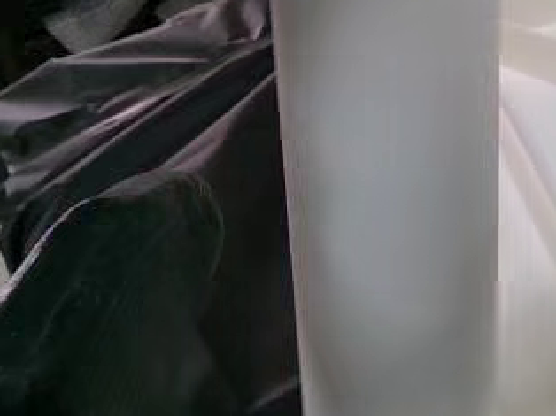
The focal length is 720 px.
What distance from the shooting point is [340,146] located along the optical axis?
0.326ft

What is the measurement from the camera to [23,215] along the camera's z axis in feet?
1.553

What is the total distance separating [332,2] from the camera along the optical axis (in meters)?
0.091

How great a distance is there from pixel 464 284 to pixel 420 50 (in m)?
0.037

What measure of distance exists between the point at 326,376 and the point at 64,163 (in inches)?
17.19

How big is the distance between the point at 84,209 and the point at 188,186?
1.6 cm

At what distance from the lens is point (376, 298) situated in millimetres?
106

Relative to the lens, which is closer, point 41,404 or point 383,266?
point 41,404

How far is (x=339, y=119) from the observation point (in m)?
0.098

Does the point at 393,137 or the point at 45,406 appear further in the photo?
the point at 393,137

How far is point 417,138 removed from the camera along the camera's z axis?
9.7 cm

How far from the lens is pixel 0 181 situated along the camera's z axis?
541 mm

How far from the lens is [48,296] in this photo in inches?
2.67

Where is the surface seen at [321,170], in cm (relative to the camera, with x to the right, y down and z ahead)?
(0.6, -0.5, 10.3)

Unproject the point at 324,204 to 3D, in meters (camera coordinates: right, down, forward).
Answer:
(0.007, -0.001, 0.105)

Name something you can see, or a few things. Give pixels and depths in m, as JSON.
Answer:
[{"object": "leg", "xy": [383, 160], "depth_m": 0.098}]

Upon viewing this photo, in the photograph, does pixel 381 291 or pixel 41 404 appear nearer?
pixel 41 404
